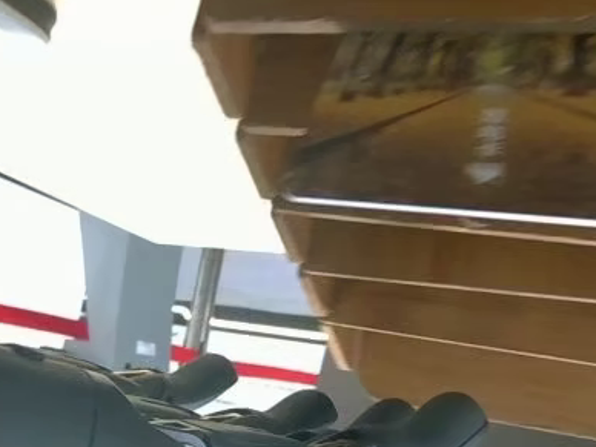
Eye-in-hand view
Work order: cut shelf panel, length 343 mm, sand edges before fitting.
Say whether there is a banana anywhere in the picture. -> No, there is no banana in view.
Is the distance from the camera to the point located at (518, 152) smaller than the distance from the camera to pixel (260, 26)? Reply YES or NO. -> YES
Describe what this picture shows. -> A tilted view shows brown stepped boards or panels, one with a glossy picture-like surface, beside a bright white area, with dark gripper fingers along the bottom edge.
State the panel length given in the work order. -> The work order gives a panel length of 343 mm.
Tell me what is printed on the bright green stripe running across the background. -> The stripe is red, not green.
